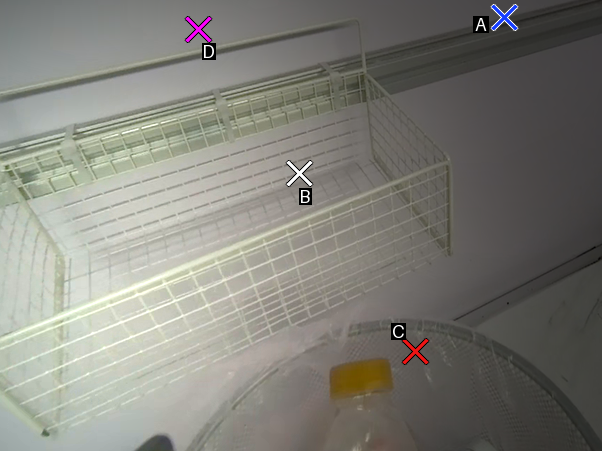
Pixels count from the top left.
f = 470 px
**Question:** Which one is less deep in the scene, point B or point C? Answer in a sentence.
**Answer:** It looks like point C is nearer.

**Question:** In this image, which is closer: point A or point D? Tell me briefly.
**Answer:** Point D, it seems.

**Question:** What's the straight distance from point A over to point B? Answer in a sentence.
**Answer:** The distance is about 25.1 centimeters.

